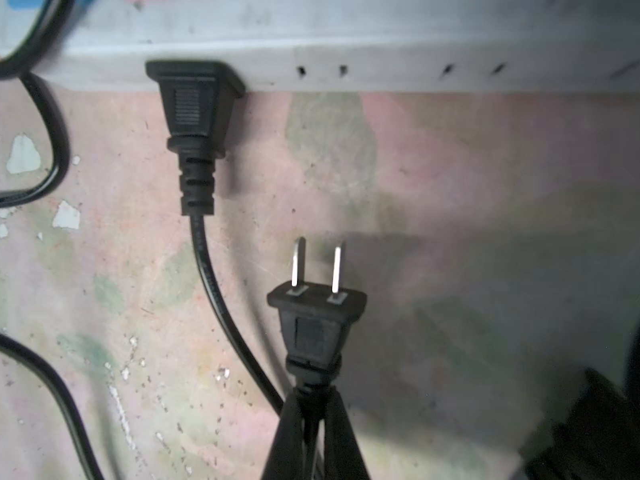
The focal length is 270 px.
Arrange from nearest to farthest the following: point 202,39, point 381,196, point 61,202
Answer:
point 202,39 → point 381,196 → point 61,202

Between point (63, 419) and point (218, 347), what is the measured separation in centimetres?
9.8

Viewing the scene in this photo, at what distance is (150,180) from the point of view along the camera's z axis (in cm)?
11.3

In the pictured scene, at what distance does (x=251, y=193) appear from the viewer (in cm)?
10.7

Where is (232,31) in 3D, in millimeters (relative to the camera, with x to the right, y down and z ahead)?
(-24, -53, 74)

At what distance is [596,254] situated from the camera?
9.2cm

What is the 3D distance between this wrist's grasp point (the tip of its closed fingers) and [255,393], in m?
0.030

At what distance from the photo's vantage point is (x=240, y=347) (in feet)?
0.339

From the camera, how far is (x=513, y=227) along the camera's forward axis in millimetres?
95

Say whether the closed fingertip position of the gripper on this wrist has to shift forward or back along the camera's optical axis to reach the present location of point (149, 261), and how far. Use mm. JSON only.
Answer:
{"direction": "forward", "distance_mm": 22}

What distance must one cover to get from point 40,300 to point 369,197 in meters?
0.165

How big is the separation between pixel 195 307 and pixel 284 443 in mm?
68

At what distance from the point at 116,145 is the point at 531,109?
15.9 cm

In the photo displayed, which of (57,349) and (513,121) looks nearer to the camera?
(513,121)

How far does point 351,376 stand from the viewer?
0.346ft

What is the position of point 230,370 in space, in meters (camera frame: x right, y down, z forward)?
(-0.039, 0.053, 0.113)

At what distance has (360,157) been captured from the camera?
3.95 inches

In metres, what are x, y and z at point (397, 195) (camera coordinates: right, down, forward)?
(0.028, -0.015, 0.099)

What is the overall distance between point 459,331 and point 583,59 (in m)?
0.079

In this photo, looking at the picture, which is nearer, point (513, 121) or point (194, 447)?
point (513, 121)

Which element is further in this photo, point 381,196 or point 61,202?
point 61,202

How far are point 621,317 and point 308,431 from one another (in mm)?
106

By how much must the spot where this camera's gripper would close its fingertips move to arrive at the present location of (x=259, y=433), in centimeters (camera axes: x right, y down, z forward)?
(-2.1, 2.4, 1.9)

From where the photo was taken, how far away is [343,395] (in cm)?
10.6

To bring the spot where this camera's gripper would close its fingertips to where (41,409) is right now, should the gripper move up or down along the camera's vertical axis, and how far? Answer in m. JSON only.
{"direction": "down", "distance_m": 0.029}

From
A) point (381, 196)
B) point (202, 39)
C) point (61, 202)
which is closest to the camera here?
point (202, 39)

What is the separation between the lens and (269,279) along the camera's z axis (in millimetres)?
108
